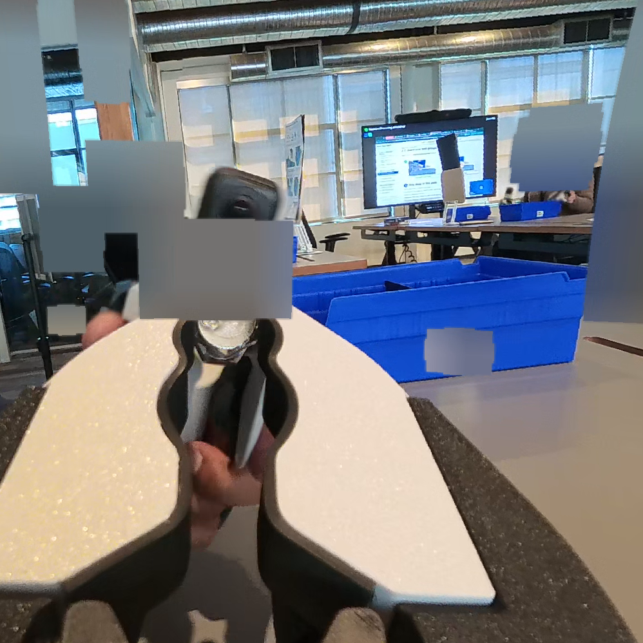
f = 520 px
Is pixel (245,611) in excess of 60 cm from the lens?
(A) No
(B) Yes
(A)
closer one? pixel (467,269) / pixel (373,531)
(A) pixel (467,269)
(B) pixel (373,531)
(B)
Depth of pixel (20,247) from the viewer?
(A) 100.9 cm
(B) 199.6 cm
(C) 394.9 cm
(C)
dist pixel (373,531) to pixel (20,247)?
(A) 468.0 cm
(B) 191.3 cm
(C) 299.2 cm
(A)
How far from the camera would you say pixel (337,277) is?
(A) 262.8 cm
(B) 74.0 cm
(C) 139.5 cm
(B)
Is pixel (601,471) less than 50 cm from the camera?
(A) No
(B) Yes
(B)
